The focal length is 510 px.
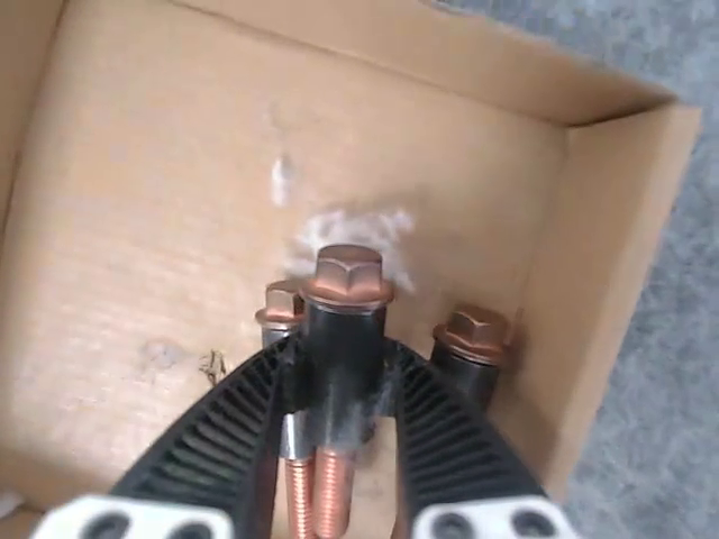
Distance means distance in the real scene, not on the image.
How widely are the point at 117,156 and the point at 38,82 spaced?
25mm

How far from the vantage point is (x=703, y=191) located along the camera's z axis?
0.138 meters

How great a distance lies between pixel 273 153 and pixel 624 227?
8.8 centimetres

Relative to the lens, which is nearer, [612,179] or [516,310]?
[612,179]

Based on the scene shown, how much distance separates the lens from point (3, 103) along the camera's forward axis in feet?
0.395

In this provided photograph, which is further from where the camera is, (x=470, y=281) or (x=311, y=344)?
(x=470, y=281)

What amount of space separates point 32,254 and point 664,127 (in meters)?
0.161

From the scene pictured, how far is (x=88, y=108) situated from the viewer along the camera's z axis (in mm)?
138

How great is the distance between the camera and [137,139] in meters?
0.139

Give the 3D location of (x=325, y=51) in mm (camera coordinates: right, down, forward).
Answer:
(-12, -58, 134)

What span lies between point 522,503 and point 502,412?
0.190 feet

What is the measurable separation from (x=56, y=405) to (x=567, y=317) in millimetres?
144

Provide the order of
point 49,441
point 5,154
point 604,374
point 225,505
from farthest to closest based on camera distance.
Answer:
1. point 49,441
2. point 5,154
3. point 604,374
4. point 225,505

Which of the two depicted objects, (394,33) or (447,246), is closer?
(394,33)

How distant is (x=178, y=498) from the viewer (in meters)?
0.079

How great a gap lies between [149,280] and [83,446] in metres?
0.055

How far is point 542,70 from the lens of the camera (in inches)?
4.24

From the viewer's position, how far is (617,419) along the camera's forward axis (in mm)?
145

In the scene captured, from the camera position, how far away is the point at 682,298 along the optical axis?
141 millimetres

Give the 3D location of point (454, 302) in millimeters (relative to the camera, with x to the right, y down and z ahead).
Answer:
(24, 9, 142)

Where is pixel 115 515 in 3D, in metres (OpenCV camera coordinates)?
(-0.037, 0.036, 0.073)

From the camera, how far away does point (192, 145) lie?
0.454 ft

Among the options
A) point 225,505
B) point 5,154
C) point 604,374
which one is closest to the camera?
point 225,505
